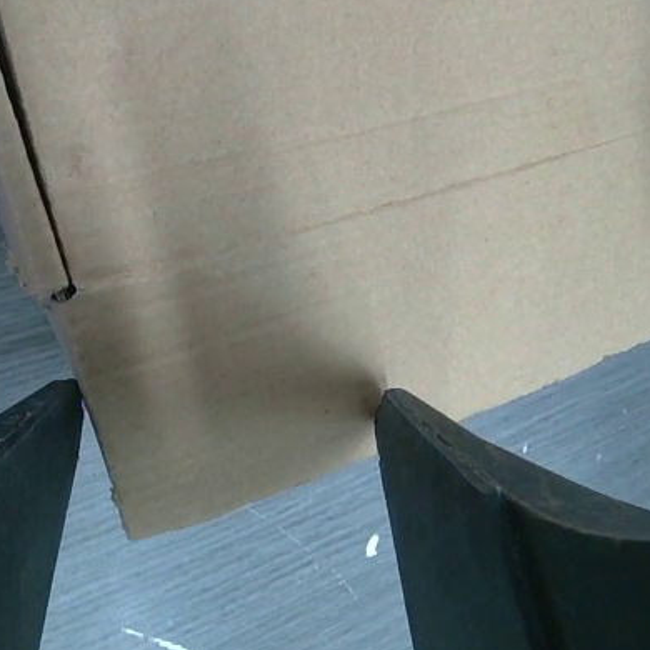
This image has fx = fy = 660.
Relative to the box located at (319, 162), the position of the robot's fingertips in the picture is lower.
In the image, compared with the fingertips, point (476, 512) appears lower.
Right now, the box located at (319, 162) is 5.5 centimetres from the gripper tips.
